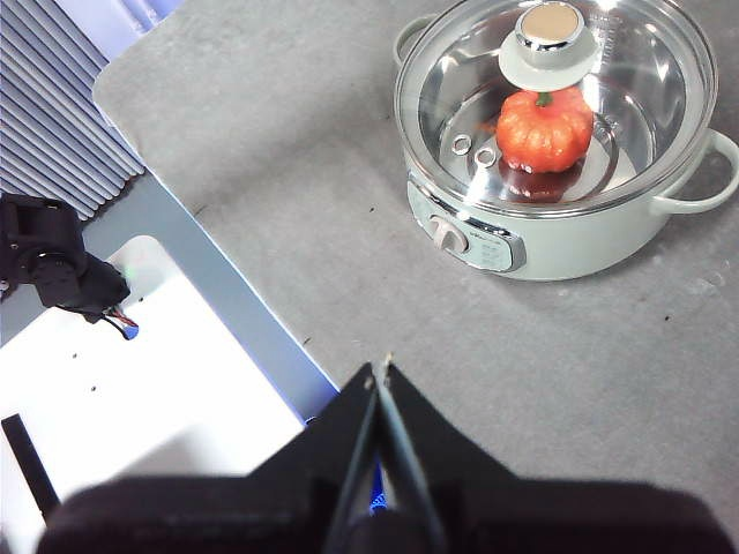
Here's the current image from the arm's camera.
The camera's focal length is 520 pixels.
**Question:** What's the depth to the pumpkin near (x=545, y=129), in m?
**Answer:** 0.436 meters

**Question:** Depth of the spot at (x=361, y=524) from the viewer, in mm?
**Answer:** 71 millimeters

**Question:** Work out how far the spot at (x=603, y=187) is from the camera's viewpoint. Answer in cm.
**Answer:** 47.5 centimeters

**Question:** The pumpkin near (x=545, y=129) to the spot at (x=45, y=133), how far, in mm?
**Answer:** 1430 millimeters

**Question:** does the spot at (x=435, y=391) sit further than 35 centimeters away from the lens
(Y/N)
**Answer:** Y

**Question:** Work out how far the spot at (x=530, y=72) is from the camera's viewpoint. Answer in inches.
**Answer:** 15.0 inches

